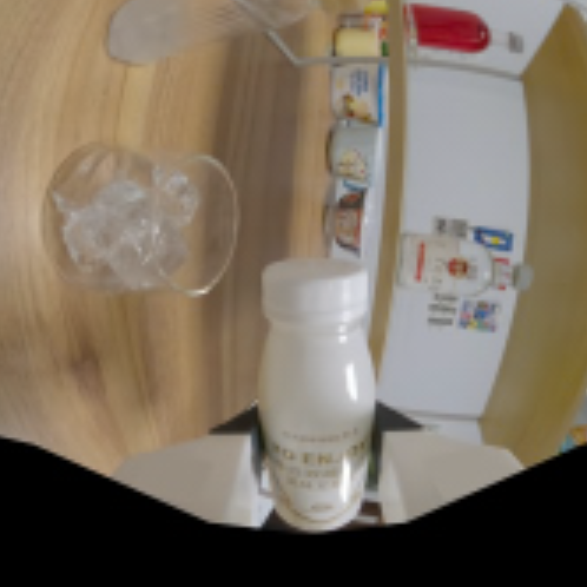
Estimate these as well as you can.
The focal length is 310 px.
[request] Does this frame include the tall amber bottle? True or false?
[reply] false
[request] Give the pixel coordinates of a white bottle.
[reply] (316, 390)
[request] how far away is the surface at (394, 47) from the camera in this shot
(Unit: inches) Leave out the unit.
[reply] 5.4
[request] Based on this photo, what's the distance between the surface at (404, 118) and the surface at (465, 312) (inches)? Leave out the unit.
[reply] 79.3
